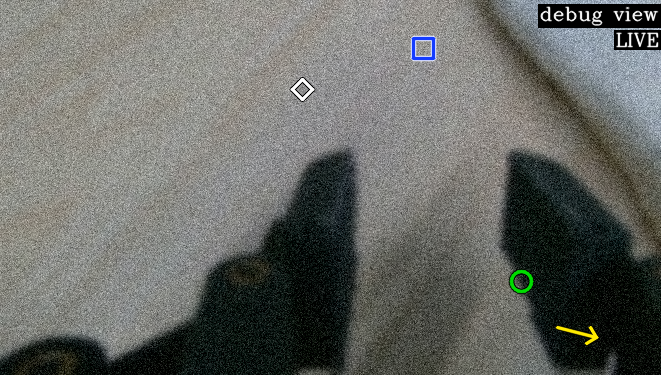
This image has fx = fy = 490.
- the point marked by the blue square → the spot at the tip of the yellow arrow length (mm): 98
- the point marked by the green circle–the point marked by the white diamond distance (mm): 82
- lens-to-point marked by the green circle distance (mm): 95
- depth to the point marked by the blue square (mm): 146
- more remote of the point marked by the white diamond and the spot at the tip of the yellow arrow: point marked by the white diamond
